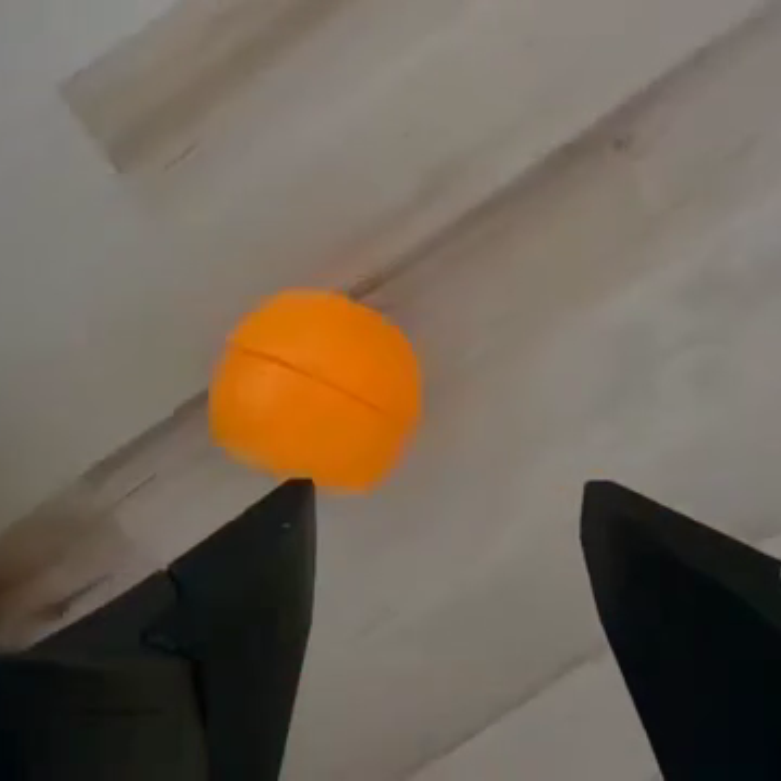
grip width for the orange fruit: 2.0 inches
